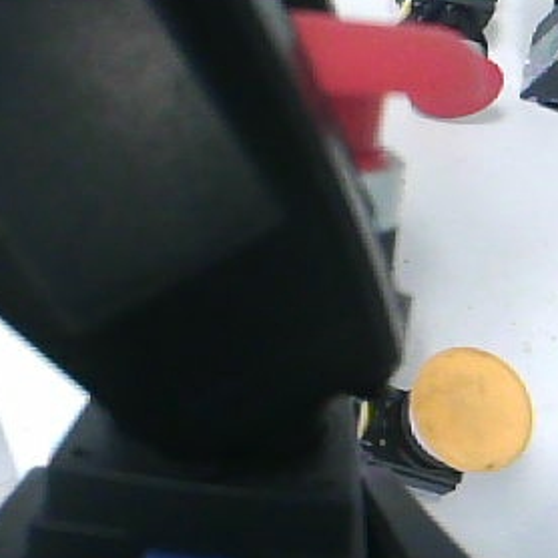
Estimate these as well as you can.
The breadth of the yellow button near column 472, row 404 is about 1.4 inches.
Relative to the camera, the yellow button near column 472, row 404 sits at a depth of 11.6 inches.
